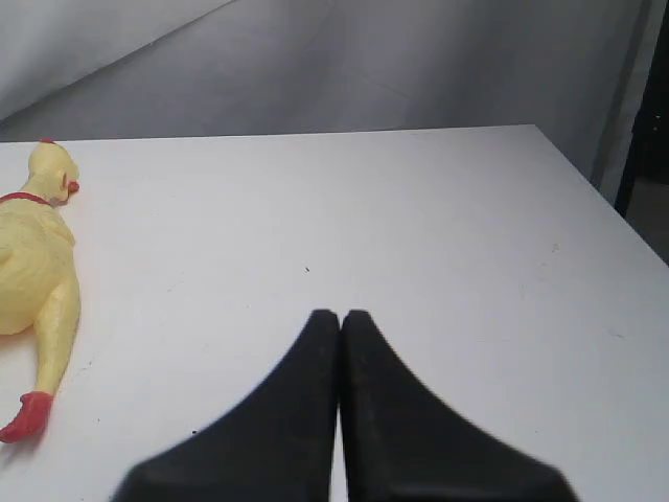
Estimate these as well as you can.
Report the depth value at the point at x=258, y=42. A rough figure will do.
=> 81 cm
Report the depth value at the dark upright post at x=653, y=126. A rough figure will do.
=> 87 cm
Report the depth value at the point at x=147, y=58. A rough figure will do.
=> 81 cm
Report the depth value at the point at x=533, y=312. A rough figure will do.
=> 39 cm
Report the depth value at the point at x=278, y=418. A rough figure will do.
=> 7 cm
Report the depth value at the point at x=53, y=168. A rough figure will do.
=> 50 cm
